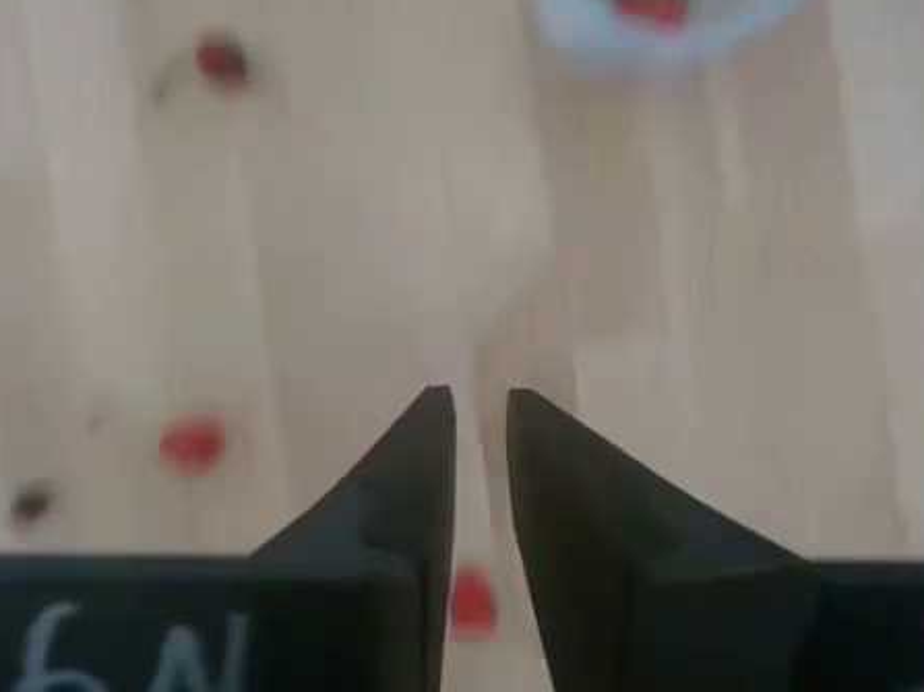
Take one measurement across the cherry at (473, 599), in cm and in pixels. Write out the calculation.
Actual span ≈ 3.3 cm
Endpoints: (473, 569), (473, 639)
Apparent span = 639 - 569 = 70 px
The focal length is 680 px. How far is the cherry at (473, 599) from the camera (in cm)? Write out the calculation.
Depth = focal length * actual span / apparent span = 680 * 3.3 / 70 = 32.1 cm
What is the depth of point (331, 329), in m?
0.316
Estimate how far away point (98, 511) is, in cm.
32.2
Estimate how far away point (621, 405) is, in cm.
31.1
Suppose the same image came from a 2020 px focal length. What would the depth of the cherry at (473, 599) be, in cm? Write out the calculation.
Depth = focal length * actual span / apparent span = 2020 * 3.3 / 70 = 95.2 cm
